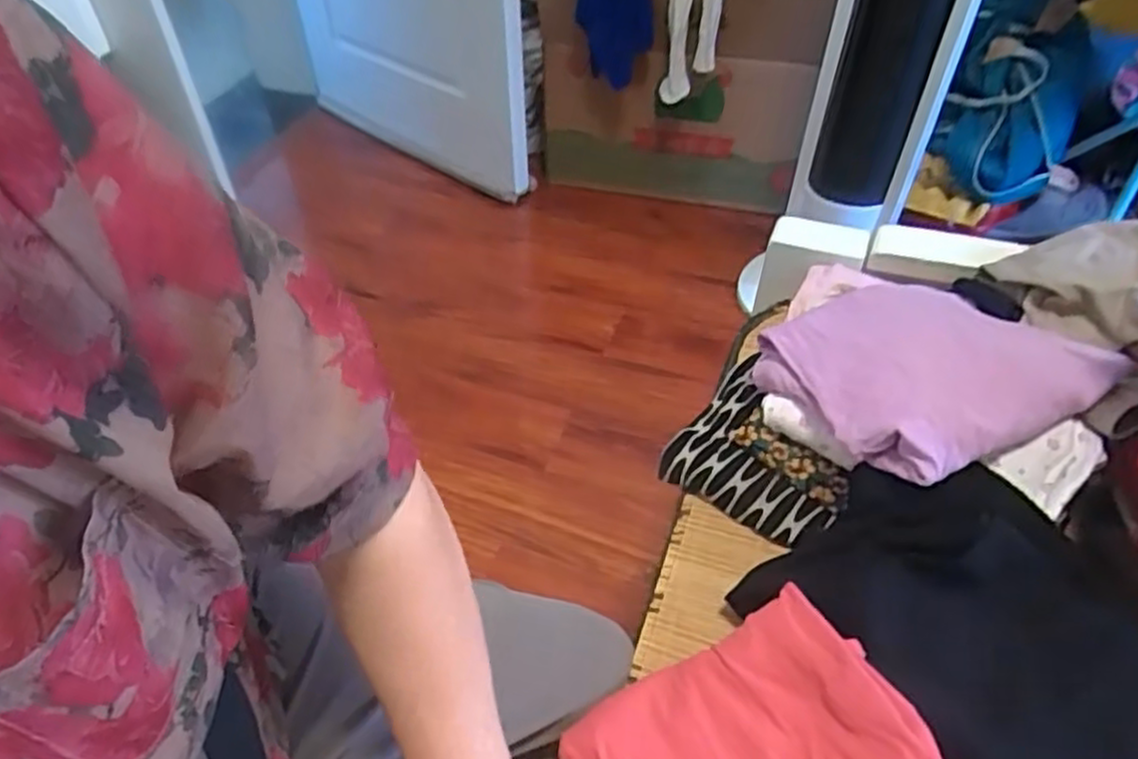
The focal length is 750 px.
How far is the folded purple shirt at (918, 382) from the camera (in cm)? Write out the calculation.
Opposite edges: (752, 377), (1128, 360)
True size ≈ 30.7 cm
Size in the image = √((1128 - 752)² + (377 - 360)²) = 376 px
Distance = focal length · true size / size in the image = 750 · 30.7 / 376 = 61.2 cm
